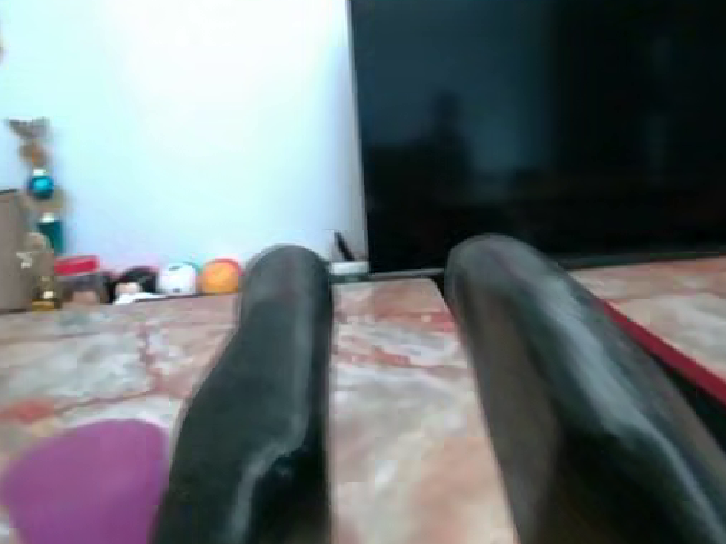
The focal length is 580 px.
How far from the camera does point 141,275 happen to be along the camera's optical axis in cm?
142.5

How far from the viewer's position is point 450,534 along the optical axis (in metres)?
0.313

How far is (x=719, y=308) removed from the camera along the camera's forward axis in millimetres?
652

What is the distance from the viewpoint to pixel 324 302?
8.6 cm

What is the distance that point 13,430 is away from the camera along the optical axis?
0.473m

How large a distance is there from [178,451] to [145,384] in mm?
526

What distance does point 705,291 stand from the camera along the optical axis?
0.715 m

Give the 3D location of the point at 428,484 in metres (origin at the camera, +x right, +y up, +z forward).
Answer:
(0.041, -0.133, 0.358)

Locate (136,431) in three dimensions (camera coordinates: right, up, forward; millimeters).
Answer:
(-108, -76, 267)

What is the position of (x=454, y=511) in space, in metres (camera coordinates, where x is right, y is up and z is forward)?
(0.053, -0.139, 0.332)

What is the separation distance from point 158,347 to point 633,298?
0.570m

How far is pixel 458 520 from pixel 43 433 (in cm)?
35.4

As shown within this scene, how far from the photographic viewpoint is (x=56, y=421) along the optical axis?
1.592ft

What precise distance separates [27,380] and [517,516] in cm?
63.2

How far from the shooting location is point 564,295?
0.078 metres

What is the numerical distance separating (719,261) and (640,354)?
2.984ft

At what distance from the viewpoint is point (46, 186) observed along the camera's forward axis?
1.396m
